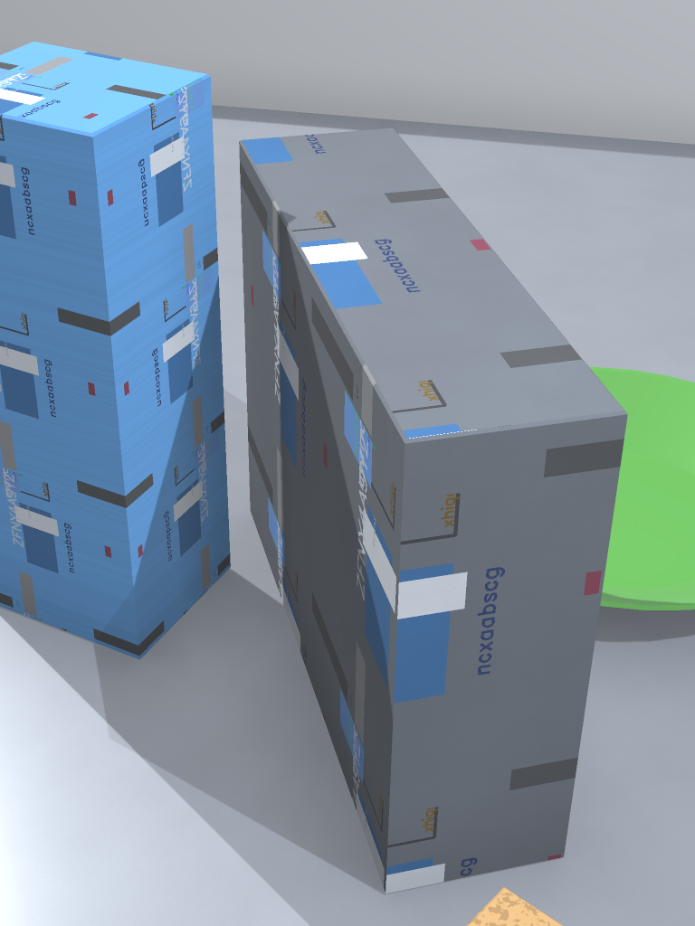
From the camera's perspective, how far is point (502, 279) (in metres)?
0.416

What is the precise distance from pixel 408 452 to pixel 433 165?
2.056 ft

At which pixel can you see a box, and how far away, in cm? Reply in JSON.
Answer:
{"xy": [423, 501], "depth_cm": 35.2}

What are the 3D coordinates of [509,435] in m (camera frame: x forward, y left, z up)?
(0.348, -0.040, 0.007)

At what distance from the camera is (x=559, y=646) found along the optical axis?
393mm

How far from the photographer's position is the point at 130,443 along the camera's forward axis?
473mm

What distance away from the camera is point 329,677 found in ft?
1.556

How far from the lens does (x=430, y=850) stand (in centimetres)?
42.6

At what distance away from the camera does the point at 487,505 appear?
0.358m

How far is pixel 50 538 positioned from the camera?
20.06 inches

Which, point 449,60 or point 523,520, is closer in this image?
point 523,520

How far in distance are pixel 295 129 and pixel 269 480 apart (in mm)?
509

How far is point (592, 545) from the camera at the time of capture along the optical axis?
37.5cm

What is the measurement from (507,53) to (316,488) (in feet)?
1.976

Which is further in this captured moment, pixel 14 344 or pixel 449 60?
pixel 449 60

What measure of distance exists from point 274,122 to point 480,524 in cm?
69.7

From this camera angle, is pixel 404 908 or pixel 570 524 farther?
pixel 404 908

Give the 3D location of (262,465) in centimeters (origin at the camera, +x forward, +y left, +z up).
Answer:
(55.3, 3.3, -0.1)
